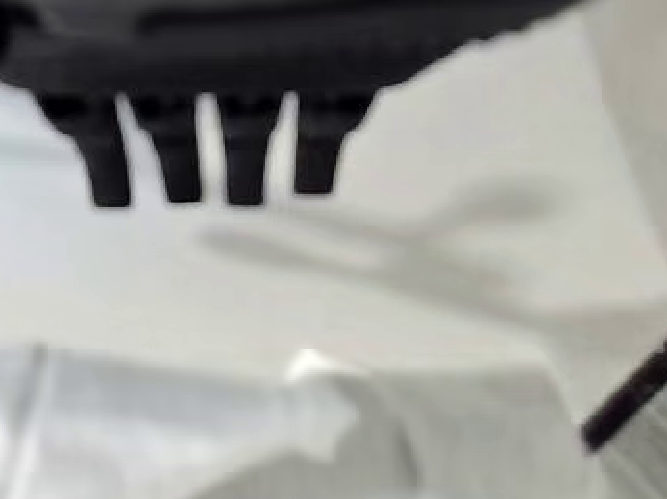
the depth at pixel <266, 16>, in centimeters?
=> 6.2 cm.
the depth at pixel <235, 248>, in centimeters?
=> 52.1 cm.
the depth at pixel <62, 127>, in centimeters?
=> 9.6 cm.
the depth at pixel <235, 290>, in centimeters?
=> 54.6 cm.
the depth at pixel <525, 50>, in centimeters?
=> 48.5 cm.
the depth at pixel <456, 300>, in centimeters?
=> 61.9 cm.
